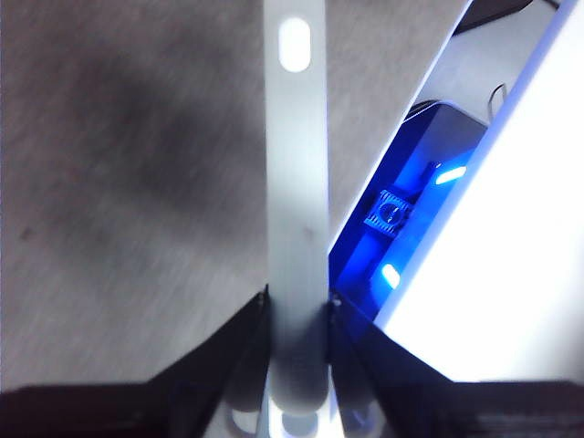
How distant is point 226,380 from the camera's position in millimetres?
80

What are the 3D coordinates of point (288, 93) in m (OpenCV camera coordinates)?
(-0.003, -0.033, 0.109)

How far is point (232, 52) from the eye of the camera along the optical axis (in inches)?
9.06

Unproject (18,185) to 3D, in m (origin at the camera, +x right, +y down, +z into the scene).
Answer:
(-0.155, -0.019, 0.230)

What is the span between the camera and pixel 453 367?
24.3 cm

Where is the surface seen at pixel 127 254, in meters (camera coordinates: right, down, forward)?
(-0.097, 0.020, 0.235)

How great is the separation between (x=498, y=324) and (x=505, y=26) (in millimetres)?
962

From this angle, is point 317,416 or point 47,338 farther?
point 47,338

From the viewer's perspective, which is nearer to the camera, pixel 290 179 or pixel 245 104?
pixel 290 179

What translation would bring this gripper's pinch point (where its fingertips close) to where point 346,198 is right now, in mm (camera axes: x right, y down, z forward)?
(27, -39, 104)

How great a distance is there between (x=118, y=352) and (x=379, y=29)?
23.5 centimetres

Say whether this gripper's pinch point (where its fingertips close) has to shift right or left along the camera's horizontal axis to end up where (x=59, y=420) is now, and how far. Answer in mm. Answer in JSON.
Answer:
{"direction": "left", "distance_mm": 30}

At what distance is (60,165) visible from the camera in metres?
0.231

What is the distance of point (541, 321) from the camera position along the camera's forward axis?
0.803ft

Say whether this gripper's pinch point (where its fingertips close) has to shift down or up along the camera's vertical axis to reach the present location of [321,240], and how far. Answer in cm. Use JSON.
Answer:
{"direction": "up", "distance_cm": 2.1}

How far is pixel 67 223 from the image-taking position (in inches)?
9.15

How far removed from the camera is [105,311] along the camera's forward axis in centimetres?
23.6

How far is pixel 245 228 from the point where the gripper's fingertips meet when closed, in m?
0.110

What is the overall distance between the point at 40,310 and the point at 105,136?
105 millimetres

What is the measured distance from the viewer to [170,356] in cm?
23.9

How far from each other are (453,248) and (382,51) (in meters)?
0.118

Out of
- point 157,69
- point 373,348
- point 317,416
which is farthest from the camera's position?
point 157,69

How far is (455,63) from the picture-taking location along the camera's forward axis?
3.192ft

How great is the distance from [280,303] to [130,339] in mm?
160

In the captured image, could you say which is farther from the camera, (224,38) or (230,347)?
(224,38)

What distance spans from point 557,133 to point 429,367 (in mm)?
210

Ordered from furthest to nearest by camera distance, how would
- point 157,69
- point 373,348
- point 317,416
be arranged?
point 157,69 > point 317,416 > point 373,348
